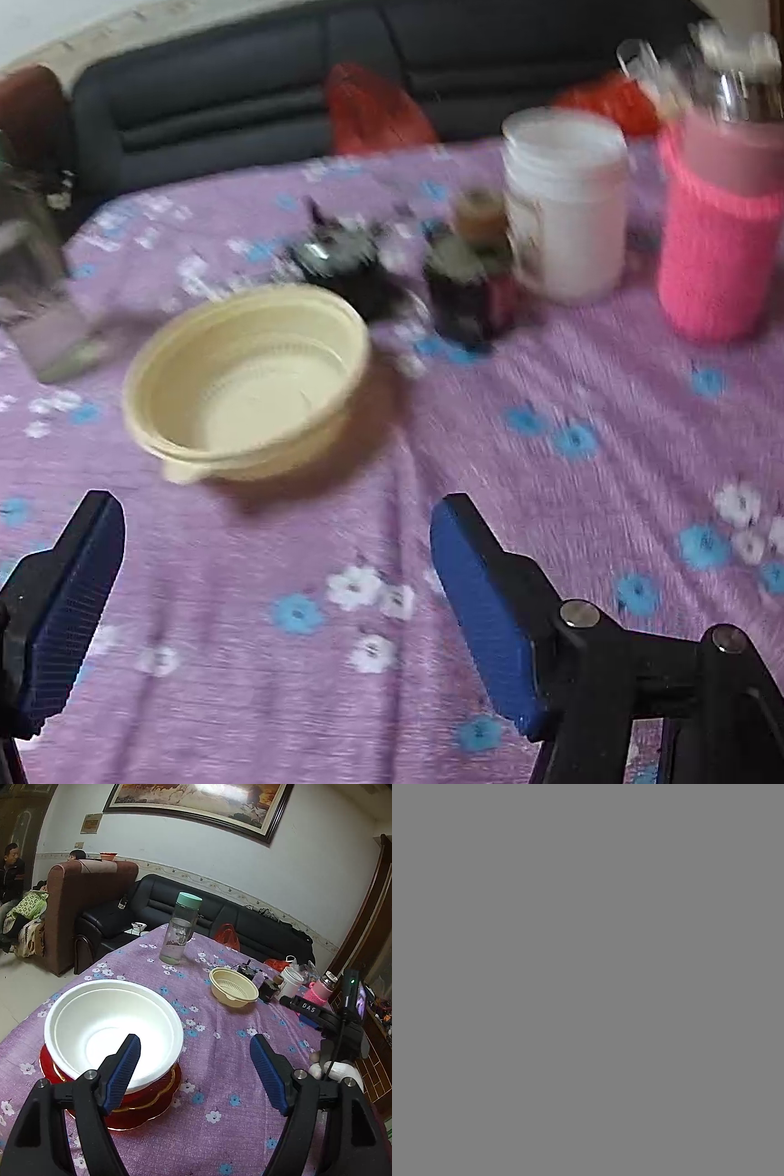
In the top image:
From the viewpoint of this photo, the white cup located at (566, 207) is 32 centimeters away.
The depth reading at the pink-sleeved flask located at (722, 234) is 27 centimeters.
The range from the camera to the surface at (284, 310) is 35 centimeters.
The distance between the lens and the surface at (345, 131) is 88 centimeters.
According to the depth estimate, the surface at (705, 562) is 23 centimeters from the camera.
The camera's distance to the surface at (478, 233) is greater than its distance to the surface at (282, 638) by 7 centimeters.
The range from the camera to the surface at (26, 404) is 38 centimeters.
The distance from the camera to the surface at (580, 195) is 31 centimeters.
